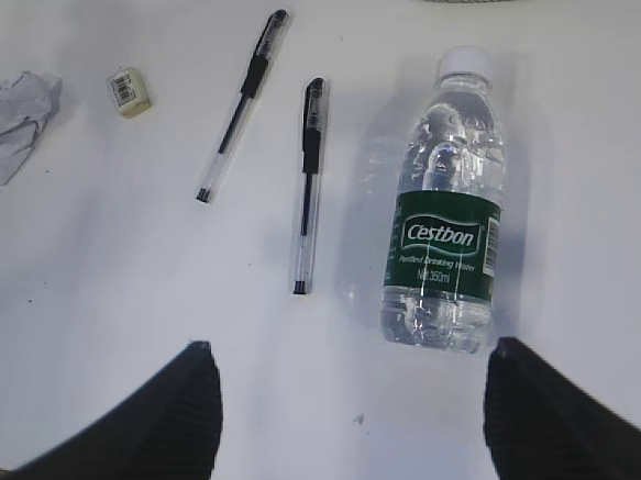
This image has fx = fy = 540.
> Break down the path from the hand to the white cap at (465, 59) into its three gripper-frame parts.
Right: 0.07 meters, then up: 0.04 meters, then forward: 0.23 meters
> what's the forward distance to the bottle at (438, 279) from the fingertips along the tool axis
0.14 meters
> Find the left/right offset of the paper at (28, 96) relative to the tips of the gripper.
Left: 0.25 meters
